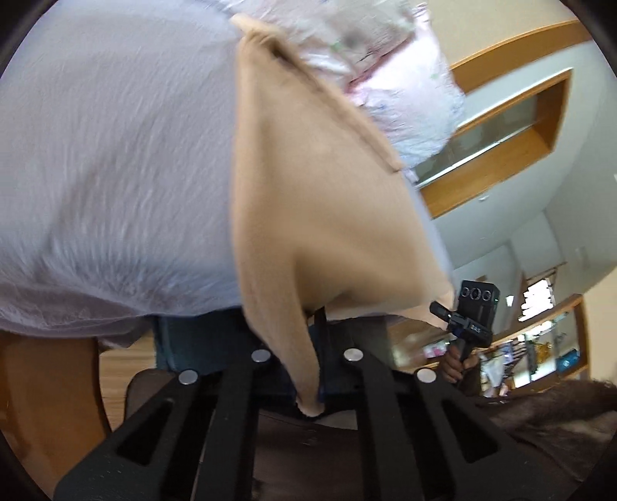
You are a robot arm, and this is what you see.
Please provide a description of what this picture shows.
The picture shows a wide-angle indoor view of a tan fabric item draped over the edge of a bed with a grey sheet and pillows, with black gripper jaws in the foreground and a hand holding another black device at the right.

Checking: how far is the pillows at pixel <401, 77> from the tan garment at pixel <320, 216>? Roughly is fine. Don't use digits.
Fifty-six centimetres

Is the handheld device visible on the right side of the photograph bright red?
No, it is black.

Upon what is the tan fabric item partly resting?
The tan fabric item is partly resting on a surface covered with a grey sheet.

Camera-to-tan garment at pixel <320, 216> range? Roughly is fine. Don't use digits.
Thirteen centimetres

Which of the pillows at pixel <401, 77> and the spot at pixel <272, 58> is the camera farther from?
The pillows at pixel <401, 77>

